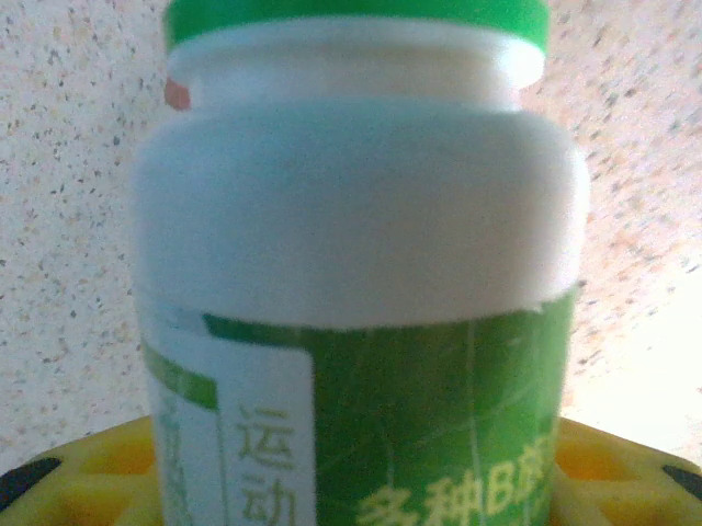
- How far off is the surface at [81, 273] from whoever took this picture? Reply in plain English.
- Roughly 17.5 cm from the viewpoint.
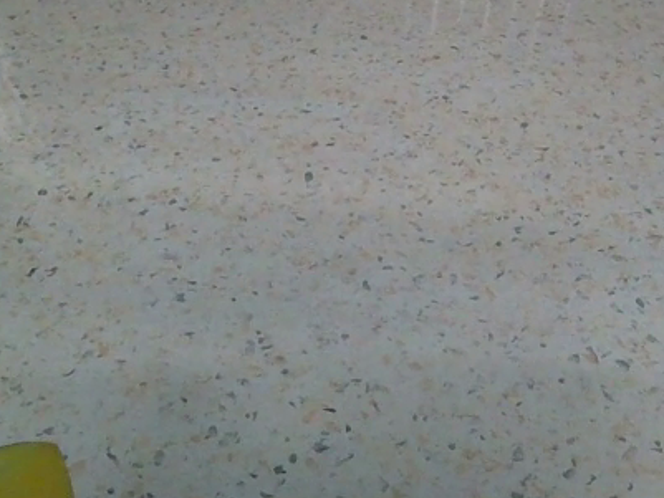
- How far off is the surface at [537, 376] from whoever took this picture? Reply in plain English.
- Roughly 18.8 cm from the viewpoint.
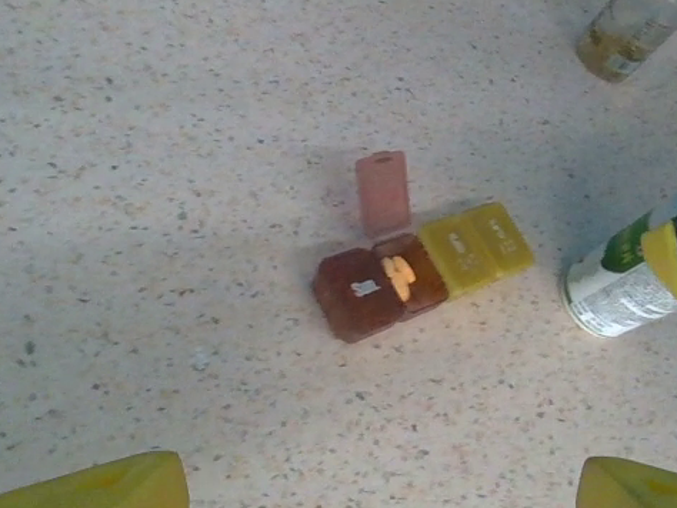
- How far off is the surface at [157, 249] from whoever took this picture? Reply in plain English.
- Roughly 25.7 cm from the viewpoint.
